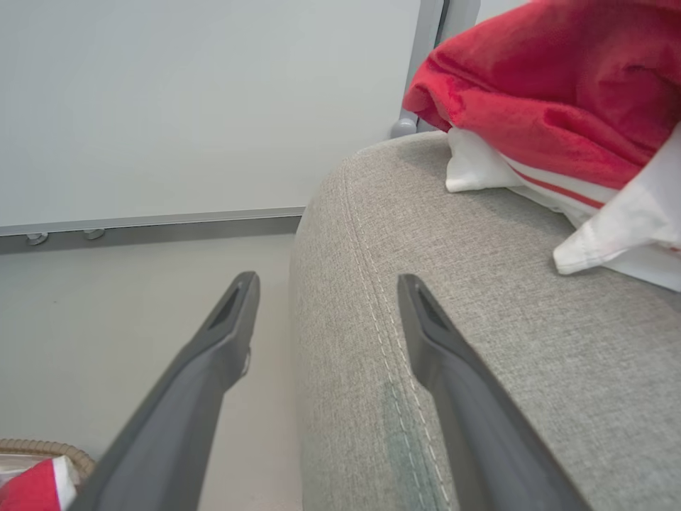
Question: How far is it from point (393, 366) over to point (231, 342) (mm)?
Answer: 95

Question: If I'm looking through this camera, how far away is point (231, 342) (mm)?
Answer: 81

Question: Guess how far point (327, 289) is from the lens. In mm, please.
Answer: 215

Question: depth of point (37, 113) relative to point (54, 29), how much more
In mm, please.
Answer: 56

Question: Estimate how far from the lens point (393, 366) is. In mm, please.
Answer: 157

